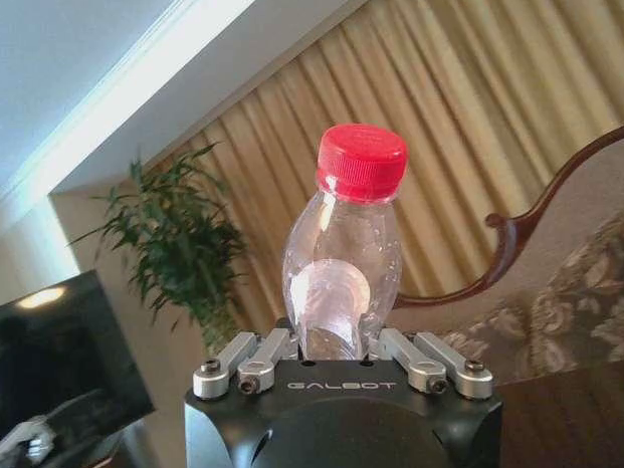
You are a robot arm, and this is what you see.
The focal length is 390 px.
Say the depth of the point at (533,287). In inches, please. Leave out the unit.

60.8

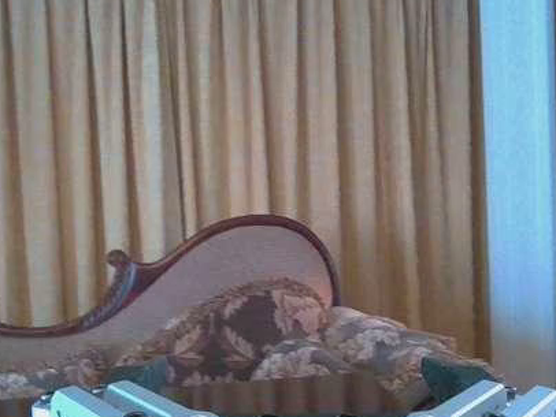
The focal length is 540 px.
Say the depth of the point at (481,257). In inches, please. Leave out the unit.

107.0

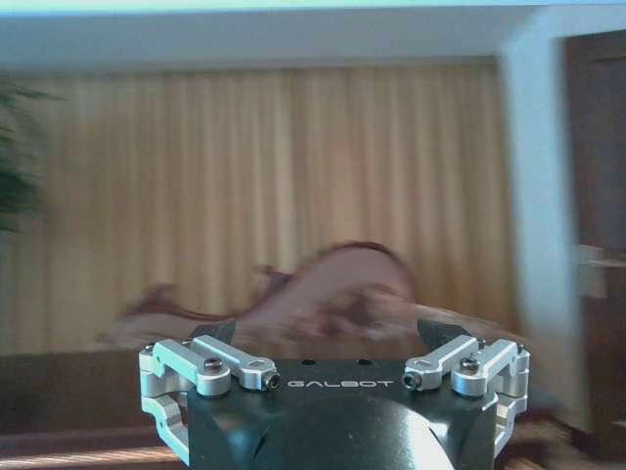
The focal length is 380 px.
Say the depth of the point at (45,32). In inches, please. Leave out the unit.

81.4

